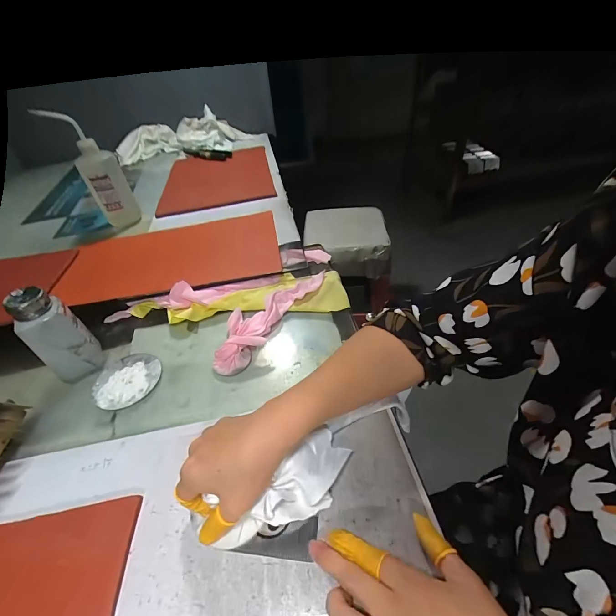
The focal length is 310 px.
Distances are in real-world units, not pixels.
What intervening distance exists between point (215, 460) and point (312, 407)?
8.8 centimetres

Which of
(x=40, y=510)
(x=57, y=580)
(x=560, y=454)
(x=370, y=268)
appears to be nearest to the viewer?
(x=560, y=454)

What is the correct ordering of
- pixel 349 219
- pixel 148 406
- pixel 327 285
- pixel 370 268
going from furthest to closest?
pixel 349 219 → pixel 370 268 → pixel 327 285 → pixel 148 406

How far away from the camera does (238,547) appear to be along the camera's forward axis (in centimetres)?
26.7

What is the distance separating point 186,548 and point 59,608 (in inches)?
3.86

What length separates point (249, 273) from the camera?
0.78 meters

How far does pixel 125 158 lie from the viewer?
110.8cm

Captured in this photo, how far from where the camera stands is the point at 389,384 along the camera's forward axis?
314 millimetres

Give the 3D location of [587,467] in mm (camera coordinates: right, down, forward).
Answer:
(143, 81, 160)

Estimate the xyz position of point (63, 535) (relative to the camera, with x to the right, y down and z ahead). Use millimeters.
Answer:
(-221, 206, 283)

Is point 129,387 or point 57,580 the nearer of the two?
point 57,580

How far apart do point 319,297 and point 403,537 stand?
31.3 cm

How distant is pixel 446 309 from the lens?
279mm

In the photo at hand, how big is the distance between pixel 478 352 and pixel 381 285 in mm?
1353

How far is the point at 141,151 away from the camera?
1.13 metres

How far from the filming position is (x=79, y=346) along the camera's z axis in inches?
15.69

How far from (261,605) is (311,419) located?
0.460 feet

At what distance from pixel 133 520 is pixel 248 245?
0.55 meters

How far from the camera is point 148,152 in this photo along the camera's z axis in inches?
44.65

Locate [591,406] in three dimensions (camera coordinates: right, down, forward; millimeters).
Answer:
(167, 58, 184)

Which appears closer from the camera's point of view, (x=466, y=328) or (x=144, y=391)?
(x=466, y=328)

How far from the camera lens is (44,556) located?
27.2 centimetres

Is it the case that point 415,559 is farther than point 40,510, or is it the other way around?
point 40,510
